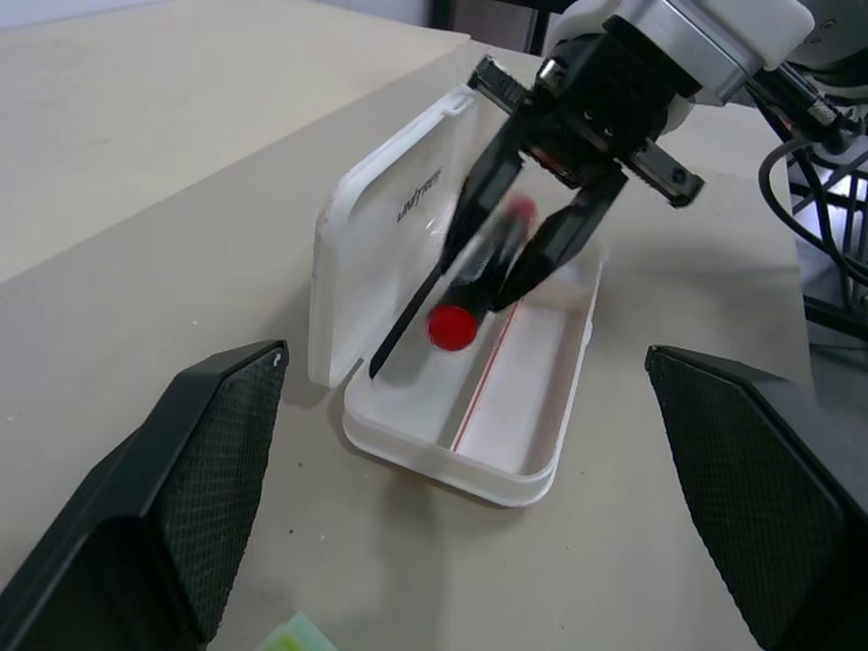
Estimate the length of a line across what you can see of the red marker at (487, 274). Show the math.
Physical span ≈ 1.7 cm
Opposite edges: (467, 263), (502, 283)
Span in pixels = √((502 − 467)² + (283 − 263)²) = 40 px
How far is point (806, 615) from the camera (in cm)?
6.2
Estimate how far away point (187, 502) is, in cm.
6.3
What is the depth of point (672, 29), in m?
0.16
